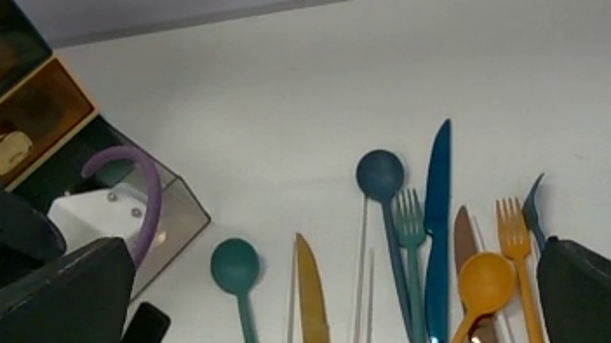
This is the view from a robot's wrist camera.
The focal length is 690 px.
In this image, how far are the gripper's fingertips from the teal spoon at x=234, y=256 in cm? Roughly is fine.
43 centimetres
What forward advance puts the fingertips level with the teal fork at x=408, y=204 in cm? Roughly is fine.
26 centimetres
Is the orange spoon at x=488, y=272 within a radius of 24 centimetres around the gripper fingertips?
Nope
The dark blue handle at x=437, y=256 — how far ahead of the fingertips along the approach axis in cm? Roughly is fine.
21 centimetres
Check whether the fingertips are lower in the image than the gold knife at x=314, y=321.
Nope
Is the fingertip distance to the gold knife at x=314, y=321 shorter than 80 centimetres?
Yep
